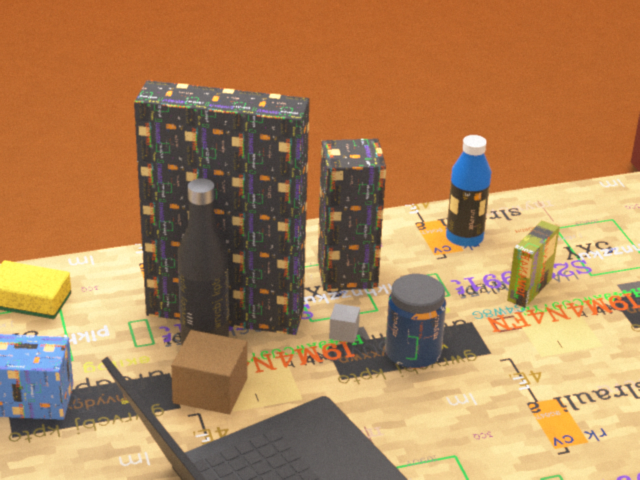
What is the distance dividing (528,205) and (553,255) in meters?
0.19

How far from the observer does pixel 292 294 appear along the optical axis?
1714 mm

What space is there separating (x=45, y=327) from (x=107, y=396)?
158 millimetres

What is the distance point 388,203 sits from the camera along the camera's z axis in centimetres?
349.2

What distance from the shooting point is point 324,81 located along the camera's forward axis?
400.7 cm

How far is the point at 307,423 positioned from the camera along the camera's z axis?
160.0 cm

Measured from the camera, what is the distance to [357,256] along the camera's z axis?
180.1 centimetres

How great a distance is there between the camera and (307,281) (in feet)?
6.05

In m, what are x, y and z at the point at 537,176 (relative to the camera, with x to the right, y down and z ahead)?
(0.566, -0.165, 3.617)

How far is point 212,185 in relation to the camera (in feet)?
5.26

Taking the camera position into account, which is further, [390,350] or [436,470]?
[390,350]

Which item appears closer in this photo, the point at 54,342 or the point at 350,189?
the point at 54,342

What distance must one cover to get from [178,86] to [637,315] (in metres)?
0.67

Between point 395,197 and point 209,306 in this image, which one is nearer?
point 209,306

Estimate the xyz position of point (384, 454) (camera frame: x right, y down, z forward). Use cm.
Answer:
(7.3, 24.4, 157.9)

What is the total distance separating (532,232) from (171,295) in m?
0.47

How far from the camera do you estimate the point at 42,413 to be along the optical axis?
5.269 ft
